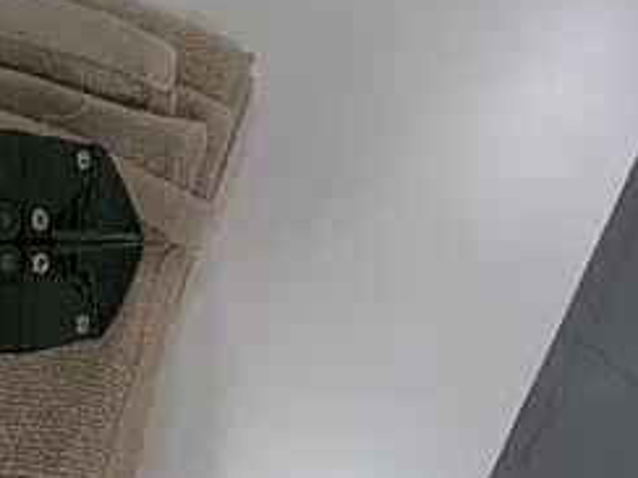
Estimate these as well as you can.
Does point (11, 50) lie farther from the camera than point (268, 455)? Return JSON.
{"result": false}

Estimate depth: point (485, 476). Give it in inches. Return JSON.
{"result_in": 11.0}

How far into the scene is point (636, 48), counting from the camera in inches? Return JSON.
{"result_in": 12.3}

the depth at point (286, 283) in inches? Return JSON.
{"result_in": 9.6}

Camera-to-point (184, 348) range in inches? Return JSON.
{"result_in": 9.0}

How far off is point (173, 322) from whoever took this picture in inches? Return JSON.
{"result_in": 8.9}

